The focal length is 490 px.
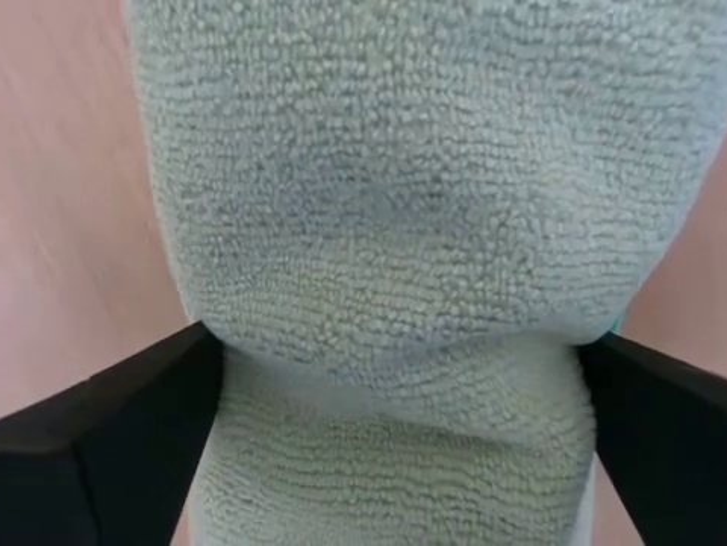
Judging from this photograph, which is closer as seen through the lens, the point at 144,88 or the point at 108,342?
the point at 144,88

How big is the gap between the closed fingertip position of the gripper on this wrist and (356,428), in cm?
2.4

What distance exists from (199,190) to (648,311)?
0.087 metres

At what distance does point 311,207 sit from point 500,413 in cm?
4.7

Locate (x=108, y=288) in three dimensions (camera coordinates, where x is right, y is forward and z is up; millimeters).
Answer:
(-51, 97, -3)

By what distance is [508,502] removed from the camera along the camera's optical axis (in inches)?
3.39

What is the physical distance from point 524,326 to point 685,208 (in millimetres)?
31

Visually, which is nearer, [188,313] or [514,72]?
[514,72]

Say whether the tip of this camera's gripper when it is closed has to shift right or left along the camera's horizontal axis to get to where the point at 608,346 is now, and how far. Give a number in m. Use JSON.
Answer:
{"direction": "right", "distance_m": 0.039}

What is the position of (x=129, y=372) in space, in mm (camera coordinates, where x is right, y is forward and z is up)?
(-39, 79, -16)

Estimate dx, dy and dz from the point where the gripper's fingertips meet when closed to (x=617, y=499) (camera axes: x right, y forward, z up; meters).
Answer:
(0.050, 0.003, -0.033)

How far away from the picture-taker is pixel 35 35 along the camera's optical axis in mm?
83

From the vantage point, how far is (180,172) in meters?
0.078

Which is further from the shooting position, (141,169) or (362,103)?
(141,169)

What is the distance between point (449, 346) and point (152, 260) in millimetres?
59

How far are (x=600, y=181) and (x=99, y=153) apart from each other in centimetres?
8.6

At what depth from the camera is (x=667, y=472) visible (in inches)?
3.07

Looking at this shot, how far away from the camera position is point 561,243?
0.243ft

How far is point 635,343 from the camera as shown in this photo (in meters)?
0.096

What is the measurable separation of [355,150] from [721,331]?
83mm

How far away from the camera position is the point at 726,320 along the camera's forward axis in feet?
0.321

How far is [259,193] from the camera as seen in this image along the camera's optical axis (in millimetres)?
76

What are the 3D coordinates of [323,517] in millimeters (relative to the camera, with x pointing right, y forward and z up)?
(-8, 93, -47)

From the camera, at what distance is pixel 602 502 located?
0.113m

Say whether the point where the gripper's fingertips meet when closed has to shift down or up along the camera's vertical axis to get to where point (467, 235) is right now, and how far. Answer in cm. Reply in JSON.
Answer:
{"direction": "up", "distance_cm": 2.4}
